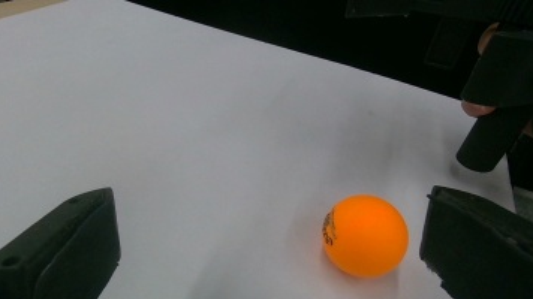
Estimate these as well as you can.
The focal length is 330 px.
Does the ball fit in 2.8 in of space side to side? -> Yep.
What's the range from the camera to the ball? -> About 5.7 in.
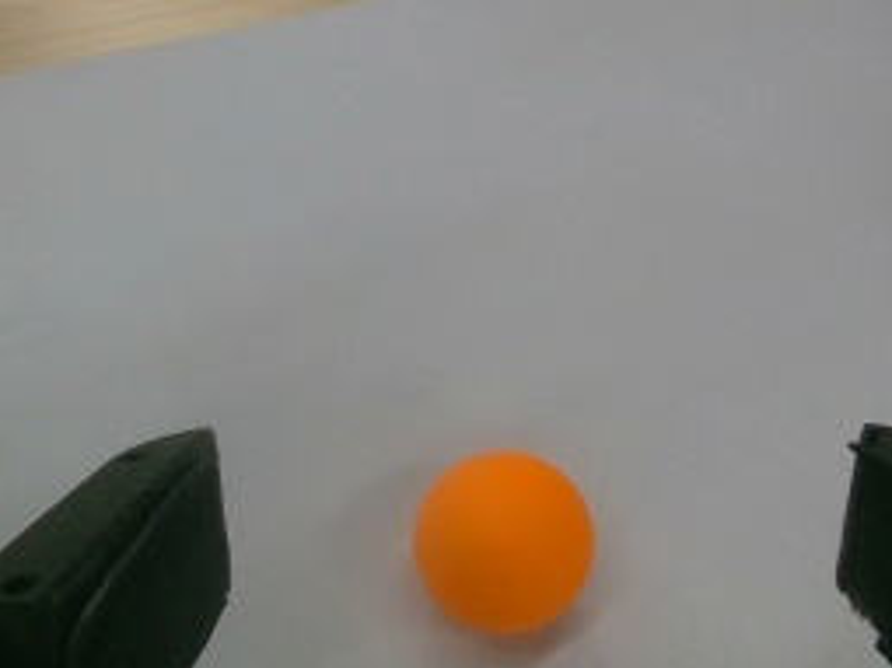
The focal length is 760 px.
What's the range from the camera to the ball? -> About 6.1 in.
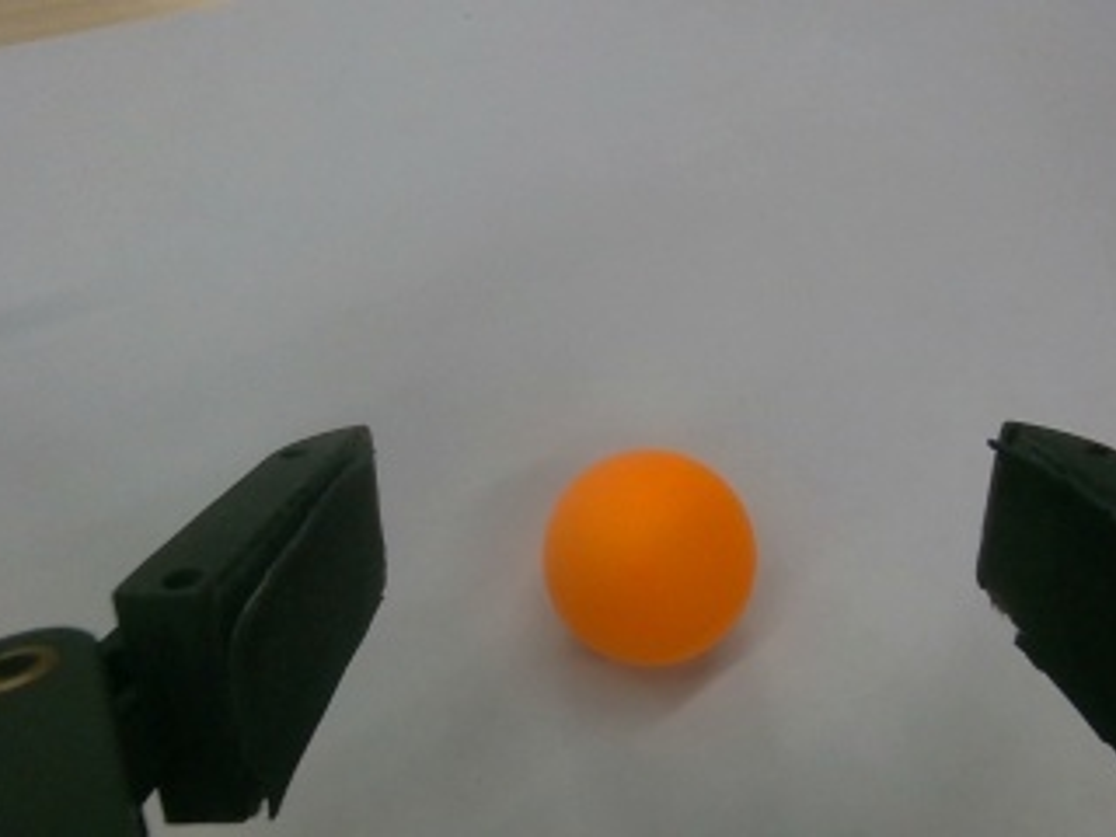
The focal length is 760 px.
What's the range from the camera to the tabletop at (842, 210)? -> About 9.0 in.
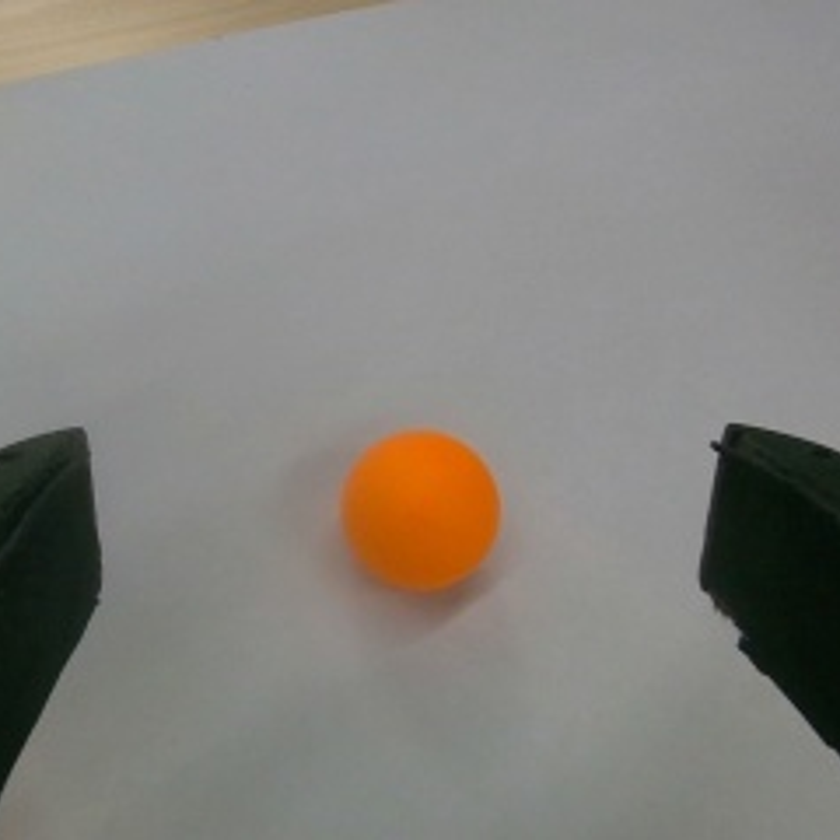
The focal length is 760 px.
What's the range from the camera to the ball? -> About 7.0 in.
